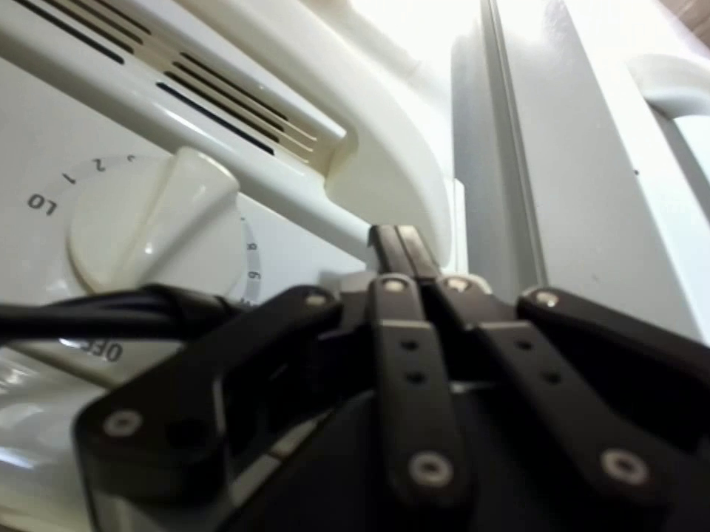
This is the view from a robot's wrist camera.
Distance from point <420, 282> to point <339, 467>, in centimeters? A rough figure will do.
~7cm
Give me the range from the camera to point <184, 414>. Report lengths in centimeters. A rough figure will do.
~8cm
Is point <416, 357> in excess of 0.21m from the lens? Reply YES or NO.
NO
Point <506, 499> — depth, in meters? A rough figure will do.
~0.08m
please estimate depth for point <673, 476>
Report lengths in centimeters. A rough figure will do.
~7cm
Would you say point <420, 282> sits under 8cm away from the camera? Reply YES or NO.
NO
